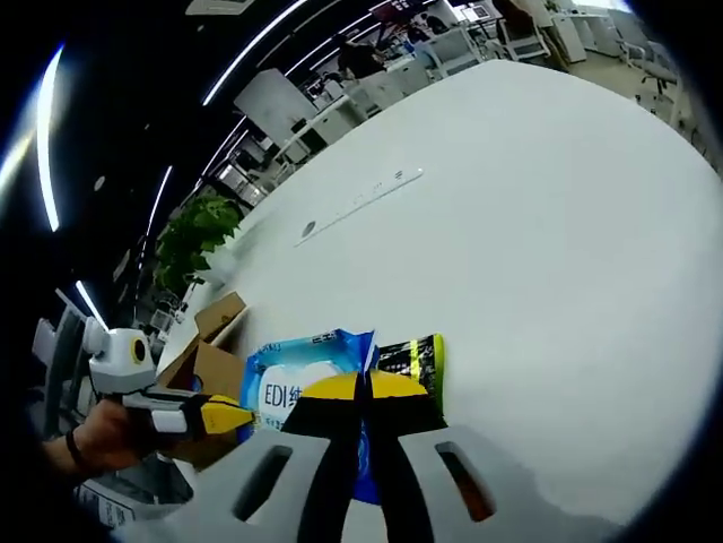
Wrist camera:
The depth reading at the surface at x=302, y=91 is 177in.
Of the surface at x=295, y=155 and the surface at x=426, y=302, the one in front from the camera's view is the surface at x=426, y=302.
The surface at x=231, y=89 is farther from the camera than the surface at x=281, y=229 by 113in.
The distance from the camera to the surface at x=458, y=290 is 8in.
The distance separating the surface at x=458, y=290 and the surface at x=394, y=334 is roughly 3in.
